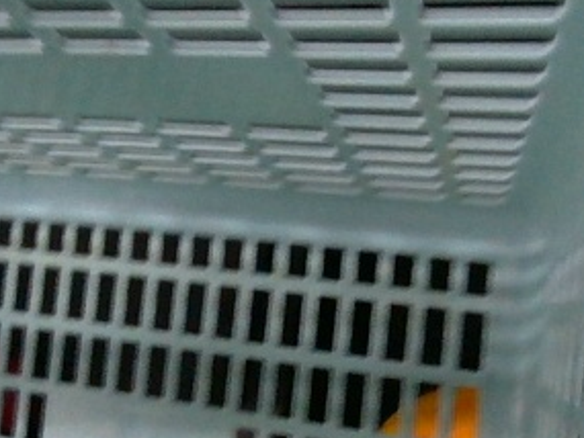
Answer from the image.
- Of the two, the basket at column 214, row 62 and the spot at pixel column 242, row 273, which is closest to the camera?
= basket at column 214, row 62
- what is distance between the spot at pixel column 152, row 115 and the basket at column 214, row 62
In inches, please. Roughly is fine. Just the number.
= 2
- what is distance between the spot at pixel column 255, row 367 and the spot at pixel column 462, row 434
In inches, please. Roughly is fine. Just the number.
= 3
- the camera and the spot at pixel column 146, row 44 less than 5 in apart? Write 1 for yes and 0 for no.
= 0
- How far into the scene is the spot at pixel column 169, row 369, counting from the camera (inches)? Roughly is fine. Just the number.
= 13
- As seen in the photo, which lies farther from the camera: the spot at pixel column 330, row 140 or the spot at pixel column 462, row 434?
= spot at pixel column 462, row 434
